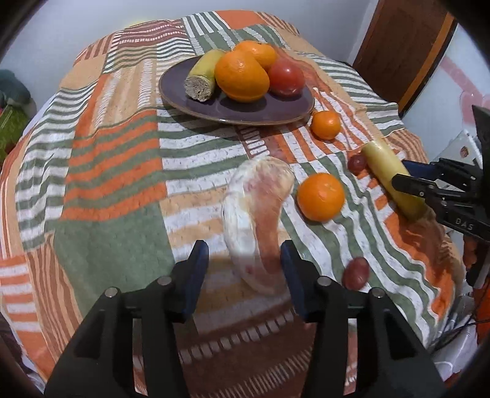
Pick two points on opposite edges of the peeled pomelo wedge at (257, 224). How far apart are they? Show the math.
True size: about 3.7 cm
Edges: (222, 221), (279, 226)
Size in pixels = sqrt((279 - 222)^2 + (226 - 221)^2) = 57 px
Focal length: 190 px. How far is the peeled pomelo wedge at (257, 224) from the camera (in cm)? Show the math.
Depth = focal length * true size / size in pixels = 190 * 3.7 / 57 = 12.3 cm
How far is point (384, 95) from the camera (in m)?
1.316
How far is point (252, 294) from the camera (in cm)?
10.9
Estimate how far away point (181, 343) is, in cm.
8.4
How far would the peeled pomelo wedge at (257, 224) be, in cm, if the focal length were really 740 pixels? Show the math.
Depth = focal length * true size / size in pixels = 740 * 3.7 / 57 = 48.0 cm
